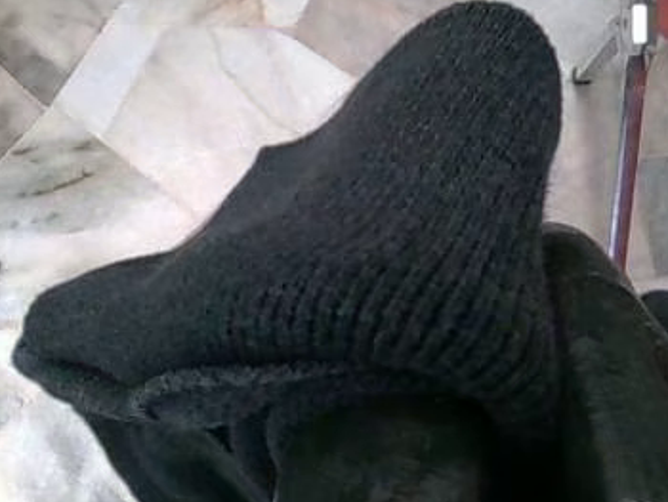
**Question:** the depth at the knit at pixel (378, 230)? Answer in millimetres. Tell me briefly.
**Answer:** From the lens, the knit at pixel (378, 230) is about 59 millimetres away.

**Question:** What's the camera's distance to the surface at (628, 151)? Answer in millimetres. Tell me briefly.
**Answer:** The distance between the lens and the surface at (628, 151) is 748 millimetres.

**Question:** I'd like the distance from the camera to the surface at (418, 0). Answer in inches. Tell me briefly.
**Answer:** The surface at (418, 0) lies at roughly 47.1 inches from the camera.

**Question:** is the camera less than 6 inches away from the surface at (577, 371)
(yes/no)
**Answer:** yes

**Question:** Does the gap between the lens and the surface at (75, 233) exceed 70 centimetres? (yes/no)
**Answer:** yes

